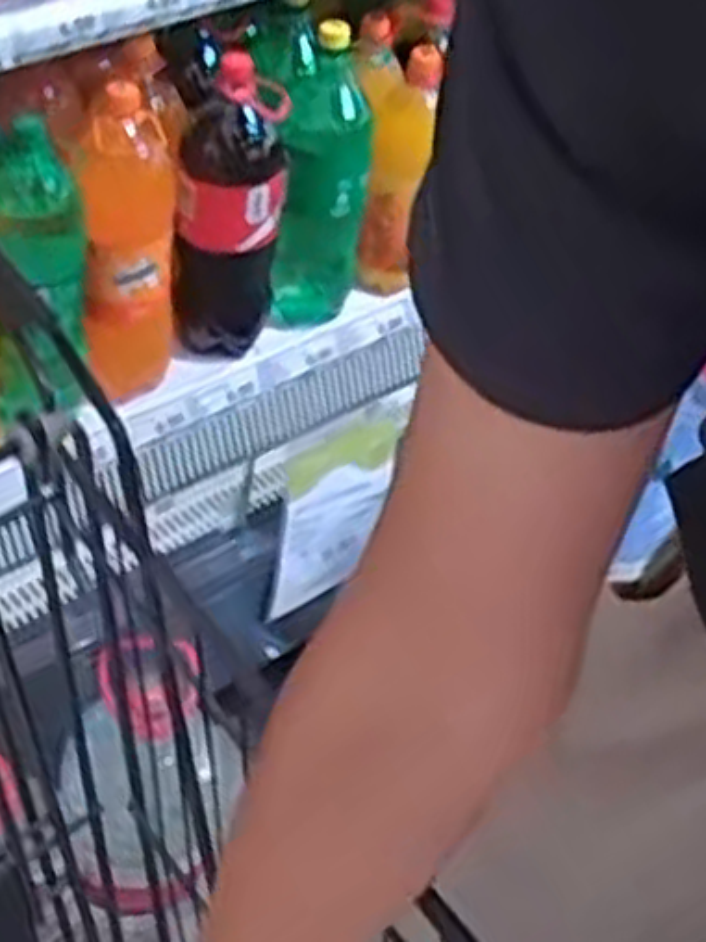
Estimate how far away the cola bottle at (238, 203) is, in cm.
132.6
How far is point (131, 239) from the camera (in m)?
1.24
